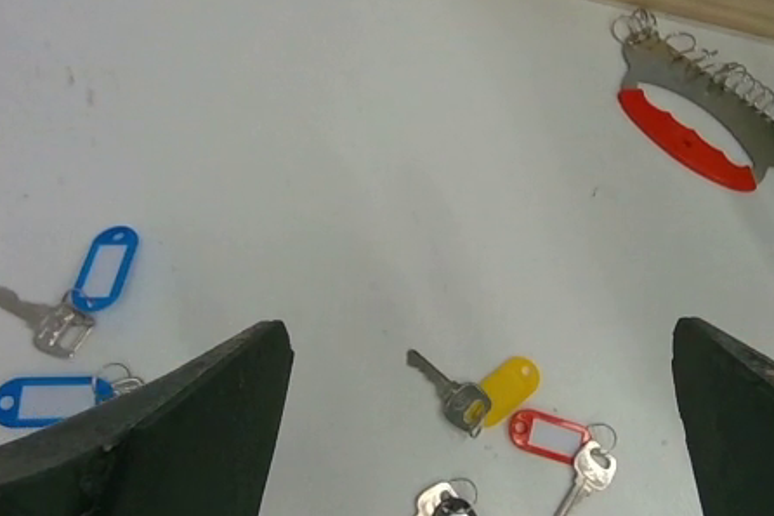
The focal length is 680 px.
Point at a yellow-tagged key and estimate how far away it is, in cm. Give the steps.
Pixel: (509, 384)
Edge pixels: (489, 375), (520, 405)
Span in pixels = √((520 − 489)² + (405 − 375)²) = 43 px
Actual span ≈ 2.3 cm
Distance from the camera = focal length × actual span / span in pixels = 680 × 2.3 / 43 = 36.4 cm
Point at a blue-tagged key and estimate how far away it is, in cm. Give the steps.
Pixel: (104, 270)
Edge pixels: (88, 311), (123, 226)
Span in pixels = √((123 − 88)² + (311 − 226)²) = 92 px
Actual span ≈ 4.6 cm
Distance from the camera = focal length × actual span / span in pixels = 680 × 4.6 / 92 = 34.0 cm
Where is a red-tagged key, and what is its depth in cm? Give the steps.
Pixel: (544, 435)
Edge pixels: (511, 423), (580, 446)
Span in pixels = √((580 − 511)² + (446 − 423)²) = 73 px
Actual span ≈ 4.0 cm
Distance from the camera = focal length × actual span / span in pixels = 680 × 4.0 / 73 = 37.3 cm
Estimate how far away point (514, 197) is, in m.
0.42
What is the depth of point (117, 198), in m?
0.34
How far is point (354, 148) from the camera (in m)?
0.40
